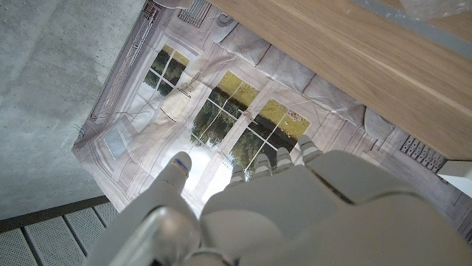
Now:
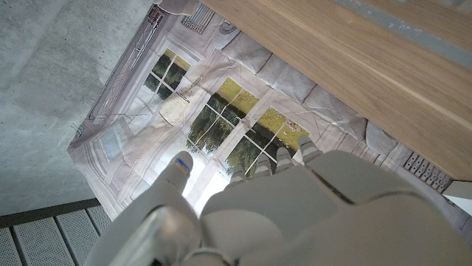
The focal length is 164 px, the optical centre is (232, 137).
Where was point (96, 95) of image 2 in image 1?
[95, 95]
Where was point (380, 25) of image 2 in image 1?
[377, 15]
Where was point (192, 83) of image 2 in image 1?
[192, 78]
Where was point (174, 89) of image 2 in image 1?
[174, 85]
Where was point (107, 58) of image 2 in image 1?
[104, 56]
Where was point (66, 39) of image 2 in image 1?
[62, 39]
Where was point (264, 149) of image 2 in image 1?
[266, 140]
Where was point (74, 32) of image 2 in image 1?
[69, 32]
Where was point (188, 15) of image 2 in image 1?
[184, 8]
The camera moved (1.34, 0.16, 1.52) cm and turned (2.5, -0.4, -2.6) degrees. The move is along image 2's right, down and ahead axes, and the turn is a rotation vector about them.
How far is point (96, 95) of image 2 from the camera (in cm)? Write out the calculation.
Same point in image 1: (95, 95)
Lens distortion: small
Corrected for the turn = (95, 95) rotated by (-2.5, 0.4, 2.6) degrees = (100, 97)
Parallax in x = 100 - 96 = 4 px, too small to triangulate
Depth by eye ≈ 94.6 cm
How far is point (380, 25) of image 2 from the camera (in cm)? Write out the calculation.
Same point in image 1: (377, 15)
Lens distortion: small, but non-square pixels can throw off triangulation
Depth by eye ≈ 26.3 cm
